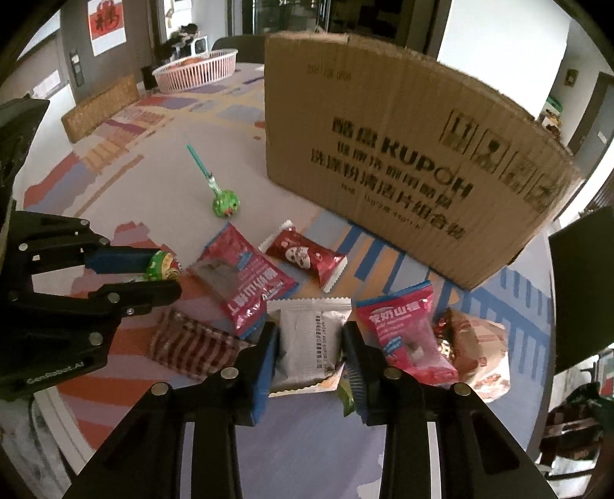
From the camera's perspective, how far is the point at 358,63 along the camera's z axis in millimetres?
107

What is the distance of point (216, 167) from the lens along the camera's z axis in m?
0.260

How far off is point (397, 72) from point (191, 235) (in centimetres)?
20.6

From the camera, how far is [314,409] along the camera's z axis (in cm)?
13.0

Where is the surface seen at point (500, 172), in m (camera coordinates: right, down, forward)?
(0.110, -0.046, 0.099)

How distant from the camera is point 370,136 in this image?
0.464ft

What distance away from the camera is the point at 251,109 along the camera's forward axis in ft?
1.180

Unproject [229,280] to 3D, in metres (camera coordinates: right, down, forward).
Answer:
(-0.055, 0.022, 0.162)

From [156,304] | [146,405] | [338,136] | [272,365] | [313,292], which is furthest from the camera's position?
[313,292]

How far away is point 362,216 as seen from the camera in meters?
0.200

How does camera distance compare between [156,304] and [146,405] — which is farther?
[156,304]

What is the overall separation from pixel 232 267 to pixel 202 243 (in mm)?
52

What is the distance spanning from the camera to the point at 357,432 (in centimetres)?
12.0

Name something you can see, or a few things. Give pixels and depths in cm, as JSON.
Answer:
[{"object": "cardboard box", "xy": [404, 182], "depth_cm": 15.1}]

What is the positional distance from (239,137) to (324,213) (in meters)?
0.183

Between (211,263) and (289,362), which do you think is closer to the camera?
(289,362)

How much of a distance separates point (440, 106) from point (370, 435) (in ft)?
0.672

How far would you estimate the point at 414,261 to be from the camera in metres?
0.199
